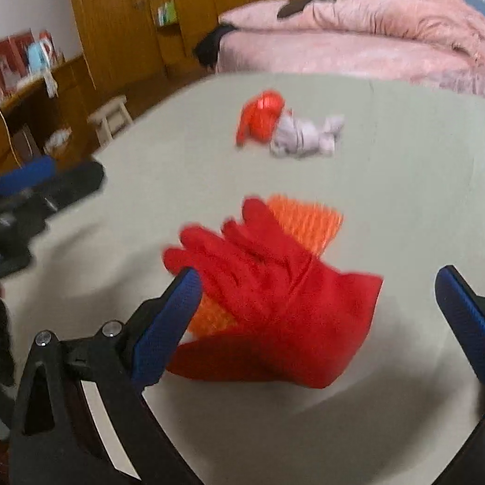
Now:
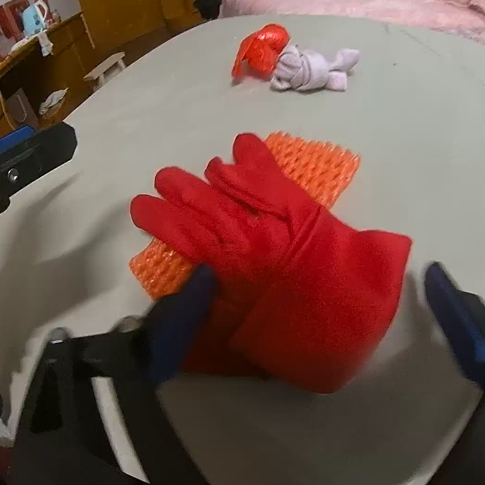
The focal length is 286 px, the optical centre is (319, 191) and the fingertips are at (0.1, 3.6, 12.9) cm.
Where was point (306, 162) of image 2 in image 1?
[301, 219]
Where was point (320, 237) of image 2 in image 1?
[312, 277]
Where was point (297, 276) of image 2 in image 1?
[295, 306]
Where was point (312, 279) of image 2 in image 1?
[306, 308]
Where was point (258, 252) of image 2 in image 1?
[265, 290]
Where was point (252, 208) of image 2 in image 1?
[259, 257]
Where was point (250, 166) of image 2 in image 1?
[257, 224]
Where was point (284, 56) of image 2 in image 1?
[280, 123]
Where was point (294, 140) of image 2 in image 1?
[291, 202]
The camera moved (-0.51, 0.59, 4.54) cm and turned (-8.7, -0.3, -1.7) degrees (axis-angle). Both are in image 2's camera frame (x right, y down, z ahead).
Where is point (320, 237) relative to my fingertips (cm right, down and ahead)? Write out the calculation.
Match in image 1: (312, 277)
Lens distortion: small
Without the rotation = (312, 277) rotated by (8.7, 0.3, 1.7) degrees = (312, 231)
Disparity in x = 312 - 320 = -8 px, too small to triangulate
Depth by eye ~ 12.6 cm
Right of the camera = (x - centre x) * depth / focal length = (320 - 319) * 12.6 / 286 = 0.0 cm
Down from the camera = (y - centre y) * depth / focal length = (237 - 191) * 12.6 / 286 = 2.0 cm
Offset = (right, down, depth) - fingertips = (0.0, 2.0, 12.6) - (0.1, 3.6, 12.9) = (-0.1, -1.6, -0.3) cm
If I closed now, would that point be between the fingertips? maybe
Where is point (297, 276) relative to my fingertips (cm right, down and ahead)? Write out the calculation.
Match in image 1: (295, 306)
Lens distortion: too large to triangulate
Depth by eye ~ 11.0 cm
Right of the camera = (x - centre x) * depth / focal length = (297 - 319) * 11.0 / 286 = -0.8 cm
Down from the camera = (y - centre y) * depth / focal length = (276 - 191) * 11.0 / 286 = 3.3 cm
Offset = (right, down, depth) - fingertips = (-0.8, 3.3, 11.0) - (0.1, 3.6, 12.9) = (-0.9, -0.3, -1.9) cm
If I closed now, would that point be between the fingertips? yes
